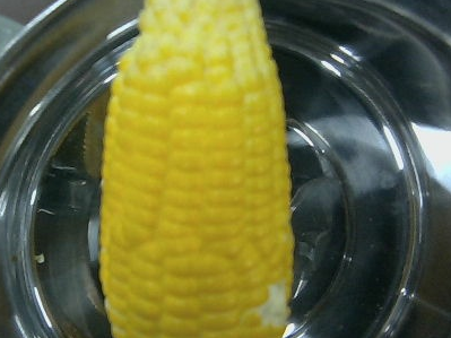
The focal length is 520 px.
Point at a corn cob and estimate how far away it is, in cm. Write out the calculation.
Position in the image: (196, 259)
Edge pixels: (103, 157), (286, 162)
Span in pixels = sqrt((286 - 103)^2 + (162 - 157)^2) = 183 px
True span ≈ 4.1 cm
Distance from the camera = focal length * true span / span in pixels = 520 * 4.1 / 183 = 11.7 cm
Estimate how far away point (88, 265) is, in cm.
24.0
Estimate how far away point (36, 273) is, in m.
0.227
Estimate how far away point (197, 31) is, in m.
0.105
